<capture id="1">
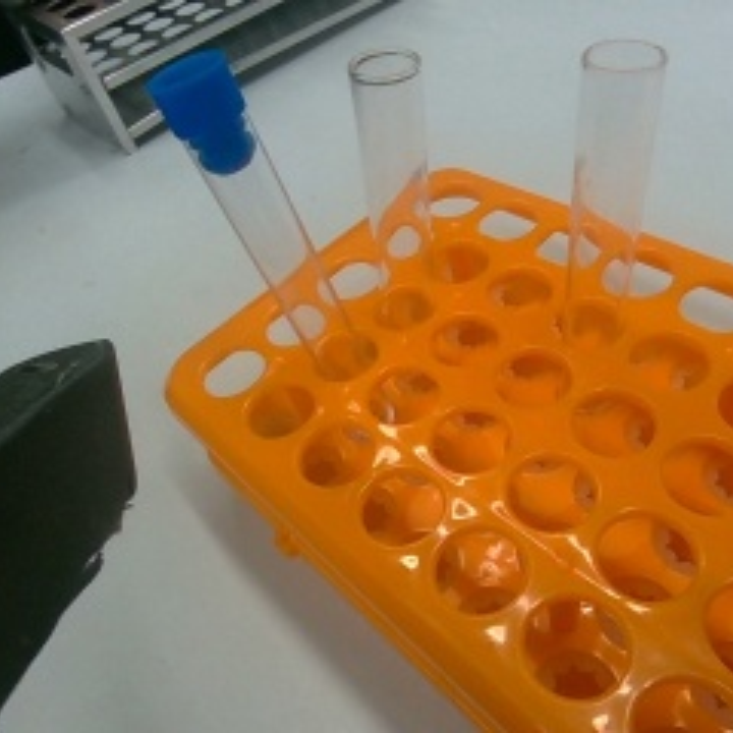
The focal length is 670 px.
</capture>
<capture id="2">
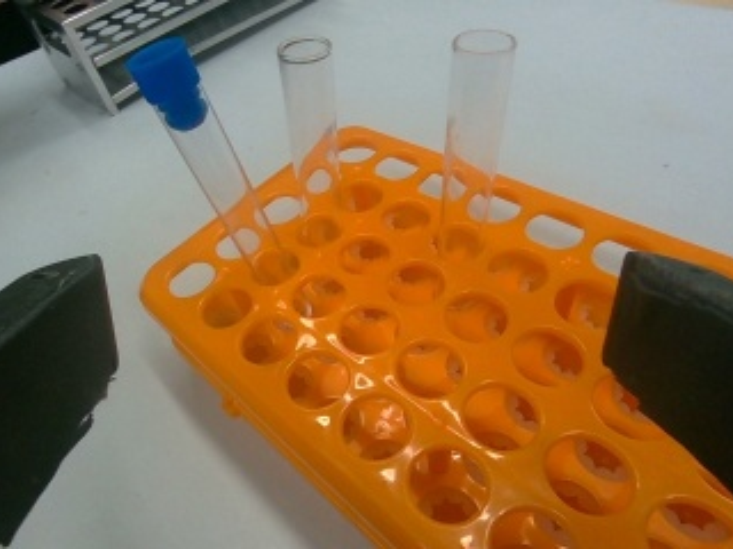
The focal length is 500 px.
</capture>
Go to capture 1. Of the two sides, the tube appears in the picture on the right.
